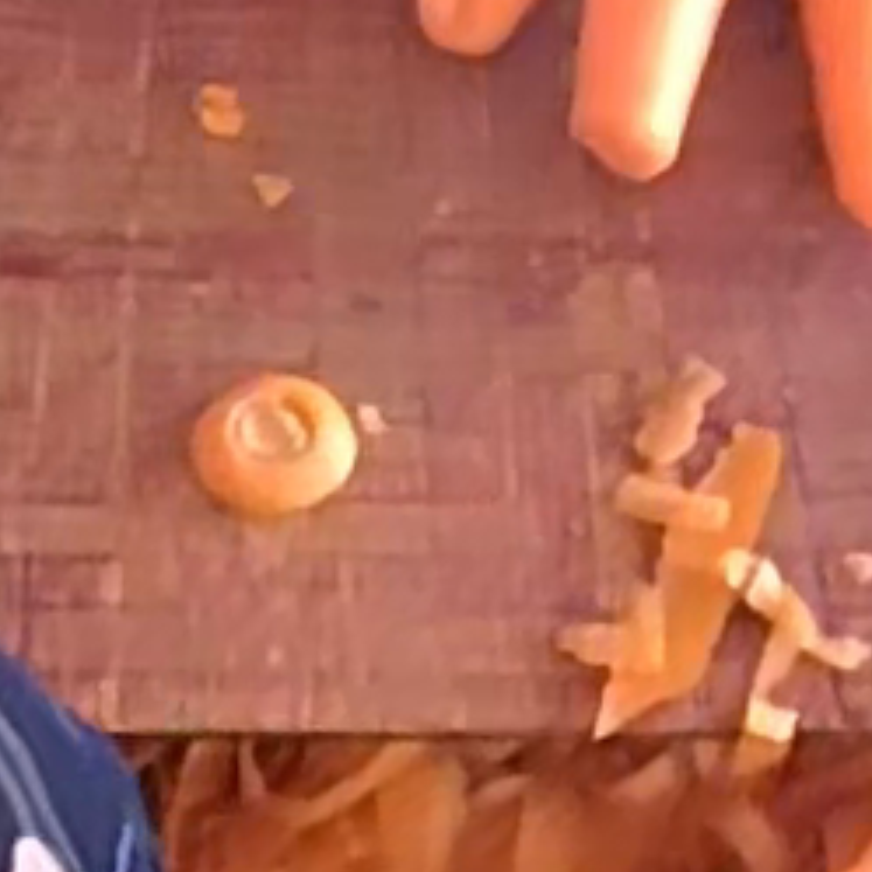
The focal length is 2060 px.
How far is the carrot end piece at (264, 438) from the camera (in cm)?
50.5
